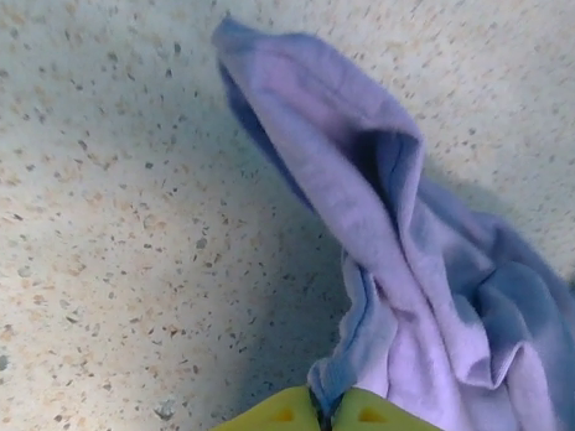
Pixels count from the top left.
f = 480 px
Q: Estimate how far from the lens the lavender t-shirt at (420, 294) is.
A: ~173mm
Q: How far do you reckon the lavender t-shirt at (420, 294) is from pixel (25, 243)?
A: ~148mm
Q: Tell me: pixel (387, 47) or pixel (440, 300), which is nearer the camera?
A: pixel (440, 300)
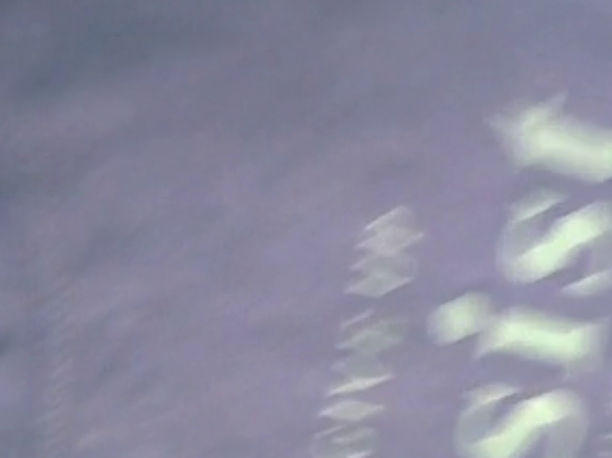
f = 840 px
Q: Estimate how far from the lens pixel (158, 5) is.
A: ~184mm
Q: How far do you reckon pixel (18, 5) is from pixel (364, 191)?
A: ~90mm
Q: Tell me: pixel (537, 329) or pixel (18, 5), which is nearer the camera?
A: pixel (18, 5)
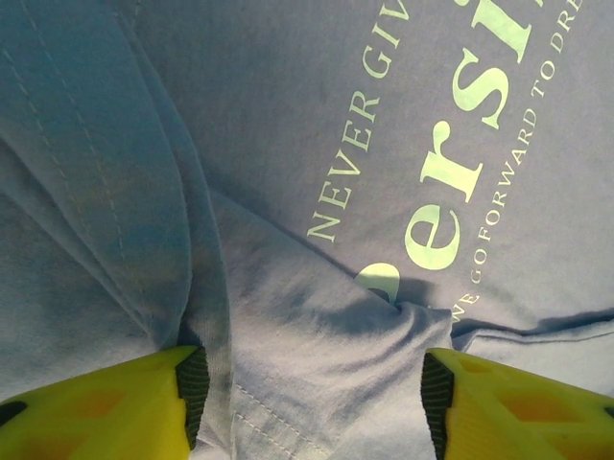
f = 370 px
Q: Estimate how far from the lens pixel (114, 91) is.
A: ~81mm
Q: How far do you reckon pixel (365, 99) is from the cloth at (317, 326)?
A: ~75mm
Q: Tell me: pixel (511, 421) or the cloth at (317, 326), which is nearer the camera?
A: pixel (511, 421)
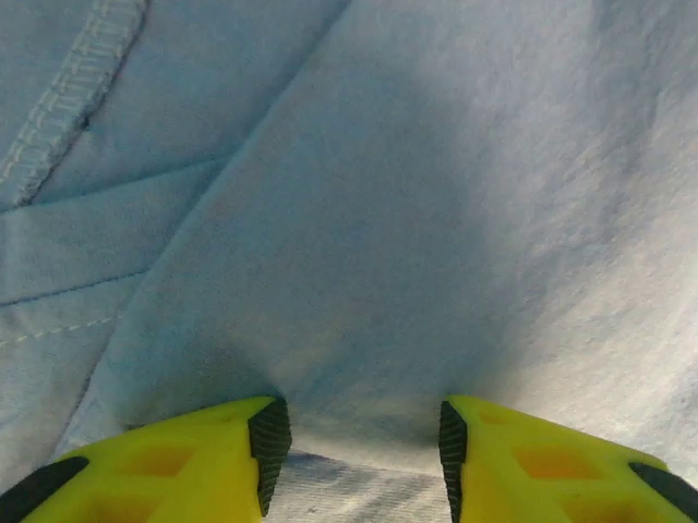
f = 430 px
Q: Estimate how far from the lens the cloth at (383, 219) is.
A: ~84mm
Q: How far do you reckon the cloth at (383, 219) is from pixel (146, 355)?
A: ~55mm
